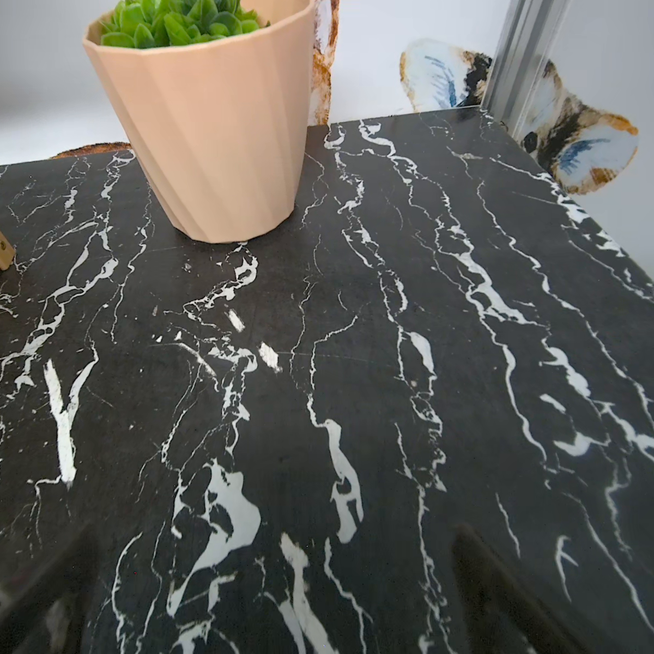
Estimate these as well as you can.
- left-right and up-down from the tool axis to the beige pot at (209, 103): left by 1.4 inches, up by 4.0 inches
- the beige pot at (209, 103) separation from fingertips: 7.5 inches
